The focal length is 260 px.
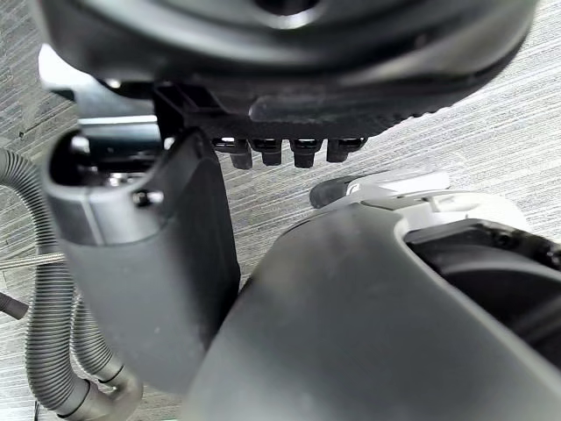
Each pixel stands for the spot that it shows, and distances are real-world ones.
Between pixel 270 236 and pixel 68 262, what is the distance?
63.2cm

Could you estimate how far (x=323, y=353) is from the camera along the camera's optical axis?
0.193 ft

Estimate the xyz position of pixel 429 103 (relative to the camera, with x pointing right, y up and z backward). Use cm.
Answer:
(3.3, 2.5, -6.0)

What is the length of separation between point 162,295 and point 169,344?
15 millimetres

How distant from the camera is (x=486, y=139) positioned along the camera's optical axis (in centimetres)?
56.4

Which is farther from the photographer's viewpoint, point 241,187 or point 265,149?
point 241,187

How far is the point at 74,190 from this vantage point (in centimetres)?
5.2

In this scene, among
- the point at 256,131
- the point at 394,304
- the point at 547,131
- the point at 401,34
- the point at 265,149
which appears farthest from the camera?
the point at 547,131

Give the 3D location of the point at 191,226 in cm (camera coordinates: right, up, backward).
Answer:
(-2.3, -0.3, -6.4)

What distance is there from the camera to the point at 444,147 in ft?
1.904

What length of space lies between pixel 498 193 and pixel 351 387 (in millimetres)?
684

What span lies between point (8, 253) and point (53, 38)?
1.116 meters

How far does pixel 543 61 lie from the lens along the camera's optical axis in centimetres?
53.0

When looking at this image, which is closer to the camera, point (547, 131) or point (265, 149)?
point (265, 149)

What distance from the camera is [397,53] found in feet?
0.158

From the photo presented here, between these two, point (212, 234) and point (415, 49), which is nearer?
point (415, 49)

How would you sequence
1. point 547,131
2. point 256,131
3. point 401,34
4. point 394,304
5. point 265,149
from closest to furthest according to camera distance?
point 401,34, point 394,304, point 256,131, point 265,149, point 547,131

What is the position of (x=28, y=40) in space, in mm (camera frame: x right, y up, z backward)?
(-837, 563, -832)

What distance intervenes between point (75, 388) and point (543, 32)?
3.296 feet

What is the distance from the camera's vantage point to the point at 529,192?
1.817 ft

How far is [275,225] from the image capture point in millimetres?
683

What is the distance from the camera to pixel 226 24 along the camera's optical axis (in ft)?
0.142

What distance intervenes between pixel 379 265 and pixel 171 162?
0.065 metres
